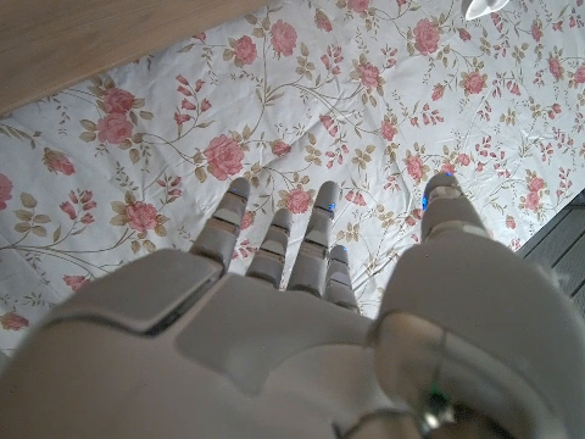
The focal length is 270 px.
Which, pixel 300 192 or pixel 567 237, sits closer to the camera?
pixel 300 192

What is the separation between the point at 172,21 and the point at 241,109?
17.0 cm

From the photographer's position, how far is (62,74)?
0.498 m

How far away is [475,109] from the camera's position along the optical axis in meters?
0.709

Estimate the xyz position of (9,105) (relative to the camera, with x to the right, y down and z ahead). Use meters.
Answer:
(-0.438, -0.164, 0.498)

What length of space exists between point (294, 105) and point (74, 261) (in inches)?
20.35

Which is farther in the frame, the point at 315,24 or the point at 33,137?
the point at 315,24

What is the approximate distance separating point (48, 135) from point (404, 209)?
0.748 metres

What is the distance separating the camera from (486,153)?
2.360ft

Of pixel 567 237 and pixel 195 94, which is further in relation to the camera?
pixel 567 237

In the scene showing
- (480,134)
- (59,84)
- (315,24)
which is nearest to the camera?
(59,84)

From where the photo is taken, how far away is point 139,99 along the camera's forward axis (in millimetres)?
577

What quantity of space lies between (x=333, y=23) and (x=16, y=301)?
2.664 ft

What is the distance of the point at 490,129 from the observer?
71.9cm

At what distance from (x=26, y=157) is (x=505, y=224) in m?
1.123

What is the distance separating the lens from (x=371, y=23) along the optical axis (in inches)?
25.67

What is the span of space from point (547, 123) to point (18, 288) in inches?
53.25

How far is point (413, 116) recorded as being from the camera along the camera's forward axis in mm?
682

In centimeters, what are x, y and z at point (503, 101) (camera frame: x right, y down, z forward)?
(61.9, -31.8, 72.2)

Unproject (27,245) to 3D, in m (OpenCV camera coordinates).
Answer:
(-0.457, 0.044, 0.542)

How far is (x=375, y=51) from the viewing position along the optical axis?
65.4 cm

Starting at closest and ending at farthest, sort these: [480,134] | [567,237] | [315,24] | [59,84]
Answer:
[59,84], [315,24], [480,134], [567,237]

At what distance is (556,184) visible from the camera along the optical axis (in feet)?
2.509
